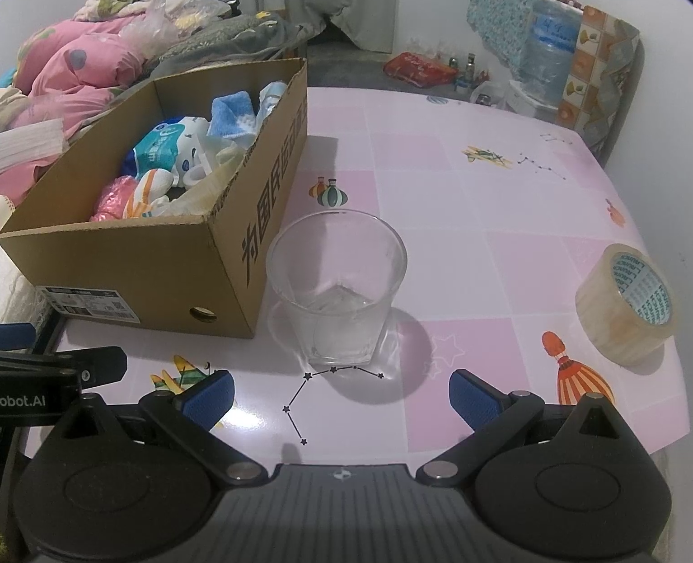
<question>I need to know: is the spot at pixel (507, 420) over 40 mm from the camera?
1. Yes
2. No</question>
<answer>1</answer>
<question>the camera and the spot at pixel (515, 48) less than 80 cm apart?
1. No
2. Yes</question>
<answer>1</answer>
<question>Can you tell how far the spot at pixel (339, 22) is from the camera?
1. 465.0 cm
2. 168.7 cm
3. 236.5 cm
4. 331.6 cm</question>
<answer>3</answer>
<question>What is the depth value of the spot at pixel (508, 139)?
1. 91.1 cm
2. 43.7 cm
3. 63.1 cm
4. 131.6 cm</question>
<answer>2</answer>
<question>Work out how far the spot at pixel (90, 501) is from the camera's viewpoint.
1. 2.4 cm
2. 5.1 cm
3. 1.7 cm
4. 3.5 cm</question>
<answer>4</answer>
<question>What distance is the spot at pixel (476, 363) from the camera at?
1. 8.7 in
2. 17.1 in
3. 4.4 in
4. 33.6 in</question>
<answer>1</answer>
